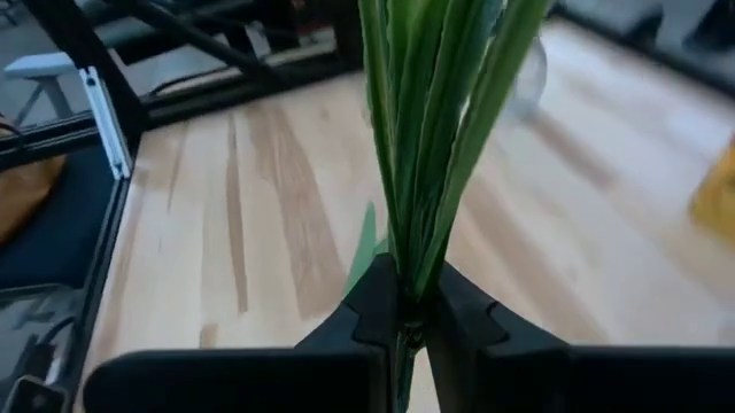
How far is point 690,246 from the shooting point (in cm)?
31.8

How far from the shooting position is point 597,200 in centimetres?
36.6

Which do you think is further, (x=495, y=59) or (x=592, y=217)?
(x=592, y=217)

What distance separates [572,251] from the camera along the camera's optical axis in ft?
1.084

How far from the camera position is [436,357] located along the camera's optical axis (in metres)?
0.089

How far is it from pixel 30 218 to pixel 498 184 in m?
1.109

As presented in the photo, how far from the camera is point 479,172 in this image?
16.46 inches

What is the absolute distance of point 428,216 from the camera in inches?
3.52

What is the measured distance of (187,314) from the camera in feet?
1.118

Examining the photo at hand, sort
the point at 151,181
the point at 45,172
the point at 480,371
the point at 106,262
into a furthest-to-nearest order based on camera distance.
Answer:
the point at 45,172
the point at 151,181
the point at 106,262
the point at 480,371

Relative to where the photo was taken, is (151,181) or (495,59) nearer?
(495,59)

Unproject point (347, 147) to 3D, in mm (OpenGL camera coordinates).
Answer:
(-33, 78, -484)

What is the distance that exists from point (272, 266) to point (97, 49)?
1.310 feet

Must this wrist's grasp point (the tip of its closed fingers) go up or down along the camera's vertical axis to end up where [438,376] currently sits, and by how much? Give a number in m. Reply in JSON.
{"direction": "down", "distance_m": 0.022}

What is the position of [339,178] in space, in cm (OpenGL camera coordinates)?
(-4.0, 3.5, -44.5)

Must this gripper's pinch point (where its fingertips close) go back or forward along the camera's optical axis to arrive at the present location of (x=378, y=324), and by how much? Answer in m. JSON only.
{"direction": "back", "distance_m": 0.043}

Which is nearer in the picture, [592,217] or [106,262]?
[592,217]

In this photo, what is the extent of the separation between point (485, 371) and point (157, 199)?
497 millimetres

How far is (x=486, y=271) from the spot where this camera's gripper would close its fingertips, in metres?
0.241

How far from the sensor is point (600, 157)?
407 mm

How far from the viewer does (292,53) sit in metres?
0.683

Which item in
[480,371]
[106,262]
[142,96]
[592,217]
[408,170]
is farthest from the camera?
[142,96]

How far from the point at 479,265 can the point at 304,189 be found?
216 millimetres

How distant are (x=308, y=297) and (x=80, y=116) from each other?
54.0cm

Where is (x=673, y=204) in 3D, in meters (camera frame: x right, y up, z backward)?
(0.284, 0.003, -0.350)

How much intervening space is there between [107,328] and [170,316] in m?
0.060

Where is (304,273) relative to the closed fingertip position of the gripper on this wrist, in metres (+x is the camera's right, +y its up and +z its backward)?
(-0.075, -0.044, -0.246)
